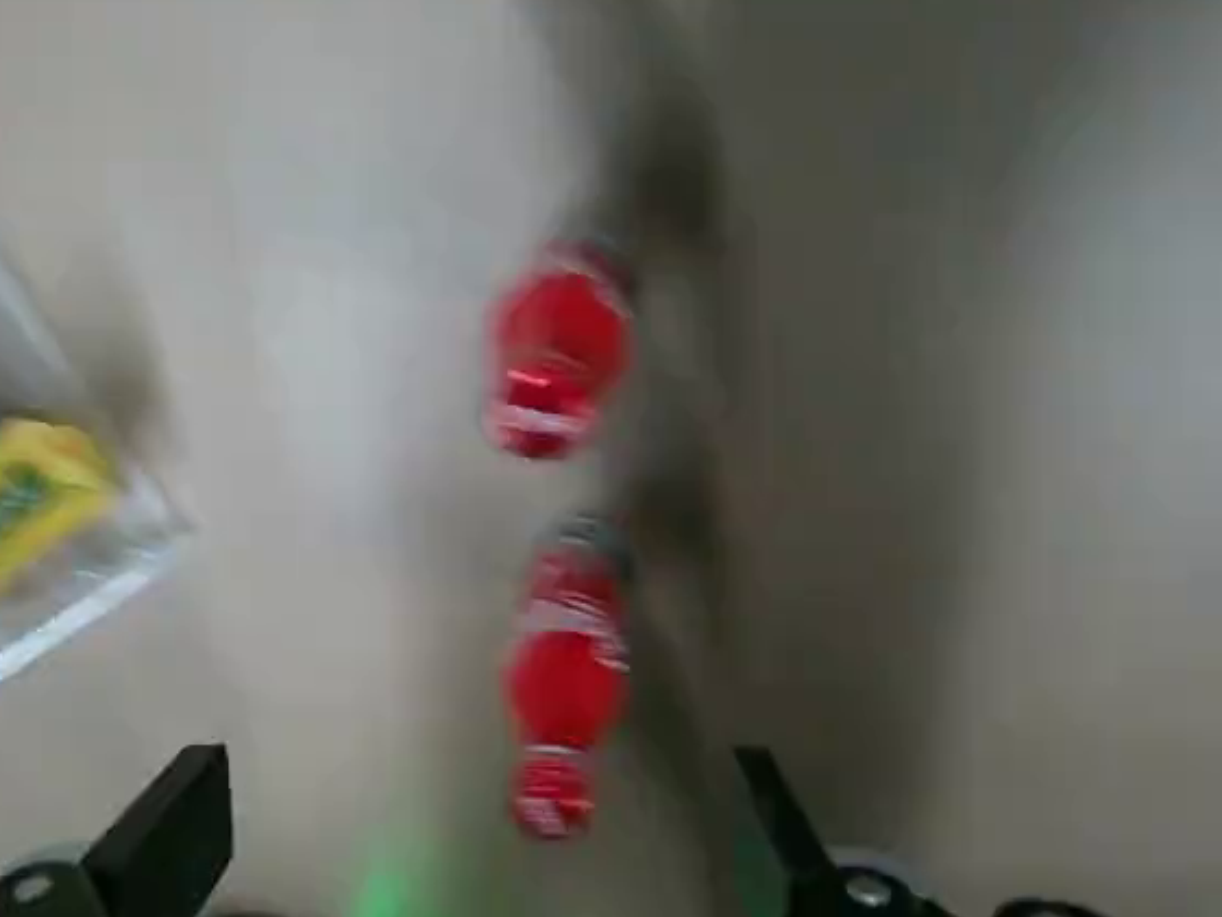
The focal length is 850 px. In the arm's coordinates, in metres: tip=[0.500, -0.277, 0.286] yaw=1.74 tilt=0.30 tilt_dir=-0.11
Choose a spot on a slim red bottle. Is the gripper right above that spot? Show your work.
Slim red bottle: pixel (565, 676)
Going straight down, the gripper lands at: (570, 353)
Error right in the image ~ 0.005 m
Error up in the image ~ -0.104 m
Image right, in the arm's axes = (cos(yaw), sin(yaw)) = (cos(1.74), sin(1.74)) = (-0.168, 0.986)
Image up, in the arm's axes = (-sin(yaw), cos(yaw)) = (-0.986, -0.168)
Move = error right * image right + error up * image up = 0.005 * (-0.168, 0.986) + (-0.104) * (-0.986, -0.168) = (0.102, 0.022) m
Target = tip + move = (0.500, -0.277) + (0.102, 0.022) = (0.602, -0.255) m
Length of the move = sqrt(0.102**2 + 0.022**2) = 0.104 m
Lined up (within 0.02 m)? 0.104 >= 0.02, so no
